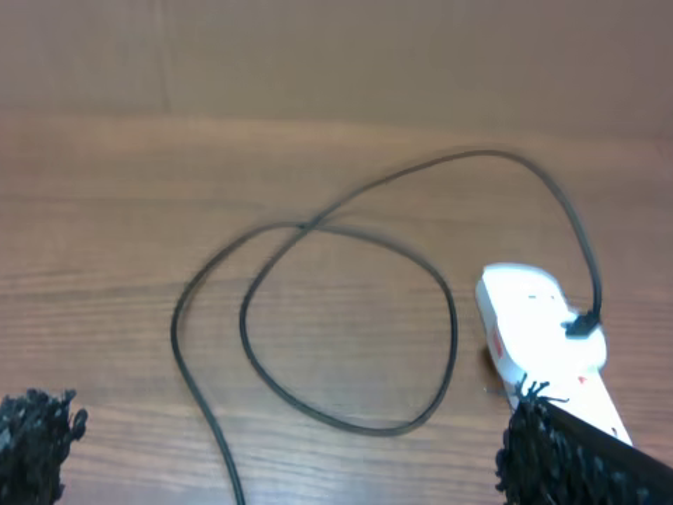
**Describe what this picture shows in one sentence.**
A black cable lies looped on a brown wooden surface, with one end plugged into a white power strip, and dark, rough-textured gripper fingers show at the lower corners.

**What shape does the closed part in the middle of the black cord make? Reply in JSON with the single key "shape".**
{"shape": "loop"}

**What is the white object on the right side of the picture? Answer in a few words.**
A white power strip

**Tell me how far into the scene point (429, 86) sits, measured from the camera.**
22in

